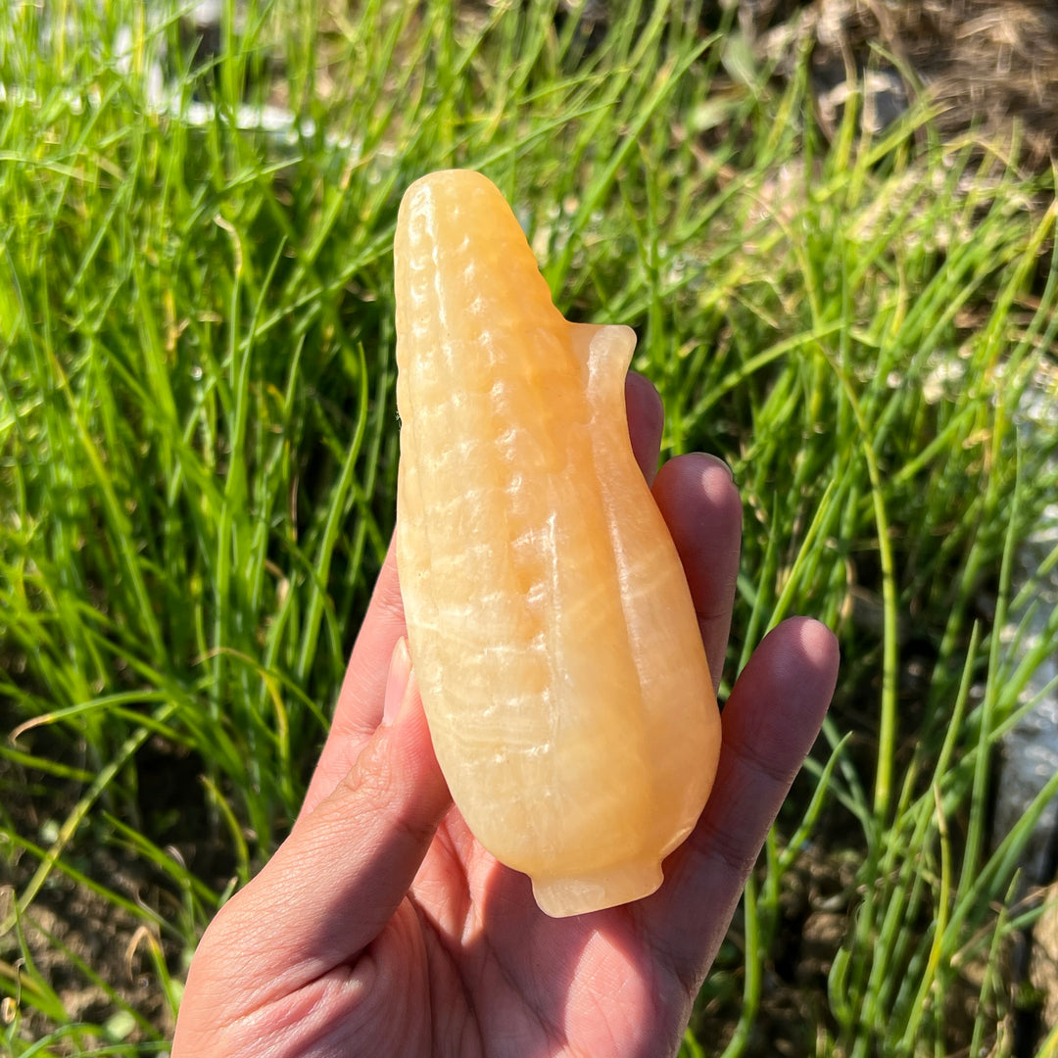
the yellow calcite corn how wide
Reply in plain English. The yellow calcite corn is approximately 0.044 m in width.
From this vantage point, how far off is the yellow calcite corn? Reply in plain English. In camera coordinates, the yellow calcite corn has a depth of 0.241 m.
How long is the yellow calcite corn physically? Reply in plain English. From one end to the other, the yellow calcite corn is roughly 0.120 m.
